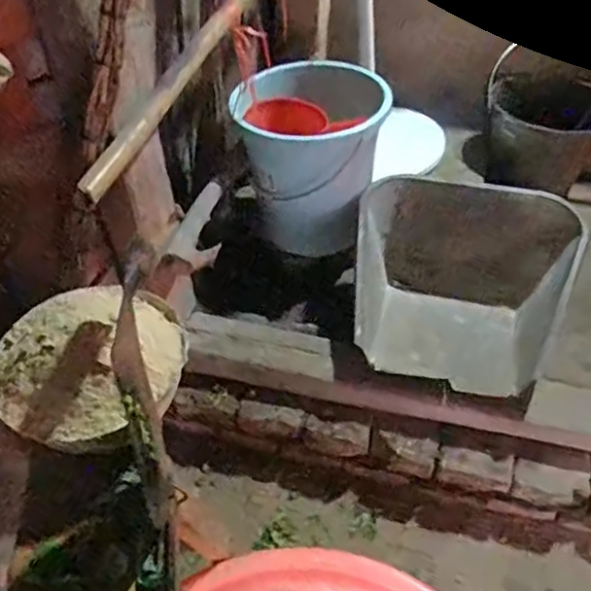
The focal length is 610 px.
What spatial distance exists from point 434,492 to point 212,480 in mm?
394

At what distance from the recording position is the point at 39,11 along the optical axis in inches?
27.58

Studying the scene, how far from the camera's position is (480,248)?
1363 mm

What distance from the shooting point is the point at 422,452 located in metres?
1.046

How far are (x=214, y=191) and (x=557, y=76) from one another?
0.970 meters

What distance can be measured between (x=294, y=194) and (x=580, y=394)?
0.655 meters

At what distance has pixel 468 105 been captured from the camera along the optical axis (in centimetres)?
165.4

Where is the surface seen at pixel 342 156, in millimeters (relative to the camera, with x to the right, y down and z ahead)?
(93, -274, 1204)

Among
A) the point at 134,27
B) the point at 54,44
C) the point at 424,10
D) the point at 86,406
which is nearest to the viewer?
the point at 86,406

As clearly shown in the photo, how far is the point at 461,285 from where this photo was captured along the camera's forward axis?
1.386m

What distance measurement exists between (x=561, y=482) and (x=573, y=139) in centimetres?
99.1

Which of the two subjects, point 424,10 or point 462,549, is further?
point 424,10

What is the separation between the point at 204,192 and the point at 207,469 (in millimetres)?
507

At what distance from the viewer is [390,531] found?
1.063 m

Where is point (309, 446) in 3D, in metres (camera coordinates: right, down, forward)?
(0.025, 0.272, 1.105)

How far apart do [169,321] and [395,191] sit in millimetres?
824

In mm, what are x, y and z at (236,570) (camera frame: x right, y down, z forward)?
(-79, 371, 828)

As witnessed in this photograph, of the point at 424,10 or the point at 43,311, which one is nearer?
the point at 43,311

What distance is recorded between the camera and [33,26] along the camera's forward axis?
71.1 cm

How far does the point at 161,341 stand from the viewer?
2.130 feet

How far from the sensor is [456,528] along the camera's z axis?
1.030m

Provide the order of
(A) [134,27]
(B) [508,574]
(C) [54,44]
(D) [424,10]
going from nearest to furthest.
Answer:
(C) [54,44] → (B) [508,574] → (A) [134,27] → (D) [424,10]

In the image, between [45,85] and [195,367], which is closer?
[45,85]
